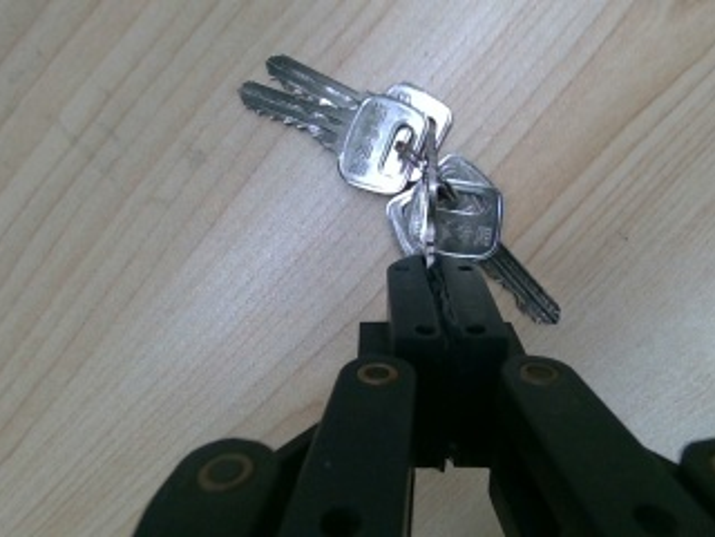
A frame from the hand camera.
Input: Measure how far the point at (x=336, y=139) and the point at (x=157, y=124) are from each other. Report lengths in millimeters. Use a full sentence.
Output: From the point at (x=336, y=139) to the point at (x=157, y=124) it is 50mm.
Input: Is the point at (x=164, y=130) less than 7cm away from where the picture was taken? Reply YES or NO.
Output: NO
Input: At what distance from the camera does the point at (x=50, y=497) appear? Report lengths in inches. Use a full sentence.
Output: In camera coordinates, the point at (x=50, y=497) has a depth of 5.7in.
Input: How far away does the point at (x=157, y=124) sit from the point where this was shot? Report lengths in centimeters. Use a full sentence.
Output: Seen from the camera, the point at (x=157, y=124) lies at a depth of 13.6cm.
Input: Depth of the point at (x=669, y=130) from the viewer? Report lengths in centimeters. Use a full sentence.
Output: The point at (x=669, y=130) is at a depth of 12.1cm.
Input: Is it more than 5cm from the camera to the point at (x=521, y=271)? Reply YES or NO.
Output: YES
